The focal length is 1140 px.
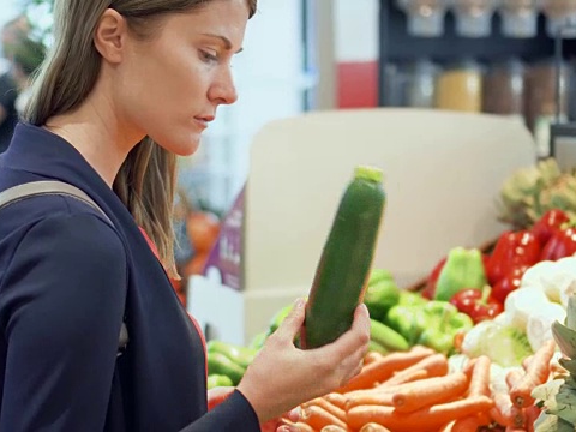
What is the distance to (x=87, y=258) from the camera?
4.20 feet

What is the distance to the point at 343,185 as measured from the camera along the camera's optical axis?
356 cm

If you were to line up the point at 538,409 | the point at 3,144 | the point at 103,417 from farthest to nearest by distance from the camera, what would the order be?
1. the point at 3,144
2. the point at 538,409
3. the point at 103,417

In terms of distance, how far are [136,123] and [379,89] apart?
14.2ft

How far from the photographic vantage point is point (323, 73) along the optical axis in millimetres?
6775

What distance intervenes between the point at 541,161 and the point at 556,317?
123 cm

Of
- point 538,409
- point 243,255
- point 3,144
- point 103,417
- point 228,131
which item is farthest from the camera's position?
point 228,131

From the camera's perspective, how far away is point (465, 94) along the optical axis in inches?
225

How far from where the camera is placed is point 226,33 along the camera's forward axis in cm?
148

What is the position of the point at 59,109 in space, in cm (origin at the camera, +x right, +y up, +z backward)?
(-30, 14, -151)

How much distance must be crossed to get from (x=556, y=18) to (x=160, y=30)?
15.0 ft

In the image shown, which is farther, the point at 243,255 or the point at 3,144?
the point at 3,144

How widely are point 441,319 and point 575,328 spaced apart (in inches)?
44.2

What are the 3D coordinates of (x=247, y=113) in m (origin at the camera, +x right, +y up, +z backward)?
(-0.26, 0.66, -7.34)

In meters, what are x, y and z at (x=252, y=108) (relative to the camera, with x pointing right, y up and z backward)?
(-0.23, 0.69, -7.34)

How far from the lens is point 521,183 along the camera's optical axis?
11.2 feet

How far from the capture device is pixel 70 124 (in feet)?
4.88

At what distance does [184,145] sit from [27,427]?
44cm

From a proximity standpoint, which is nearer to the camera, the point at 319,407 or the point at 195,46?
the point at 195,46

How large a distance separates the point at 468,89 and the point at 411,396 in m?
3.68

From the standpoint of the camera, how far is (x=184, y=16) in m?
1.44

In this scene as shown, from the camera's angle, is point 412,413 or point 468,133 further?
point 468,133

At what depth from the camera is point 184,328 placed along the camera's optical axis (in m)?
1.45
